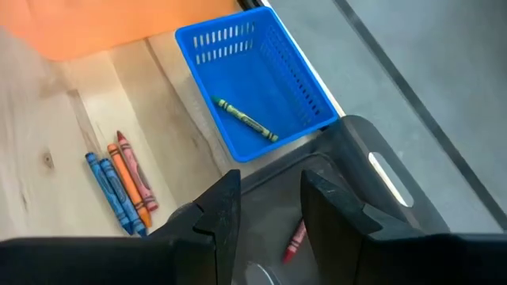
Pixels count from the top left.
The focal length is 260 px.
Pick the item nearer the photo's left edge: the green crayon near 220,102 or the orange crayon near 113,150? The orange crayon
If this photo were flipped upside down, would the blue crayon near 90,155 appear above the green crayon near 220,102? Yes
Drawing a vertical line through the blue crayon near 90,155, how many of the red crayon near 298,237 and the blue crayon near 90,155 lie strictly to its right in the picture: one or none? One
Seen from the wrist camera, if the arm fetches the blue crayon near 90,155 and brings it back to the gripper's starting point, is the trip back a move to the left? No
Keeping the red crayon near 298,237 visible while masking the orange crayon near 113,150, from which side of the image should a card slide in: right or left? Left
